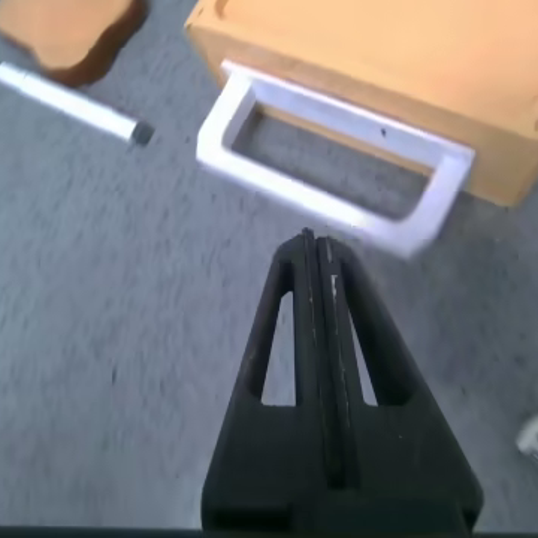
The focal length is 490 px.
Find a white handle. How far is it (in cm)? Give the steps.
Position in the image: (251, 88)
Endpoints: (206, 118), (450, 207)
Span in pixels = sqrt((450 - 206)**2 + (207 - 118)**2) = 260 px
Actual span ~ 14.7 cm
Depth = focal length * actual span / span in pixels = 490 * 14.7 / 260 = 27.7 cm
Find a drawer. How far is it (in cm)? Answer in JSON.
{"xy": [470, 67], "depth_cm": 22.1}
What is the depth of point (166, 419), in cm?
29.0
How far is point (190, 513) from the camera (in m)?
0.273
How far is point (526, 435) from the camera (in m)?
0.239
